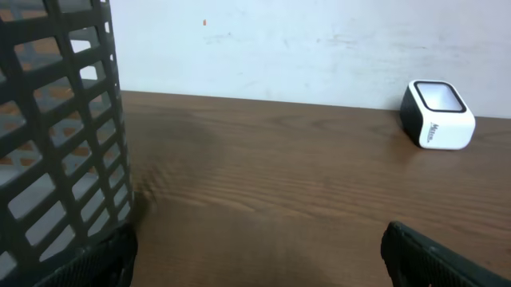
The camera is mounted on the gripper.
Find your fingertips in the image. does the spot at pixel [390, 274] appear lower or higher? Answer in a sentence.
The spot at pixel [390, 274] is lower in the image.

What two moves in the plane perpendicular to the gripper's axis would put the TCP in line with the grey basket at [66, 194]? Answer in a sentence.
Move the gripper 4.7 inches to the left and 1.0 inches down.

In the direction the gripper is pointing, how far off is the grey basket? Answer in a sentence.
That'd be 2.3 inches.

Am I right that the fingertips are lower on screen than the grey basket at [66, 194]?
Yes.

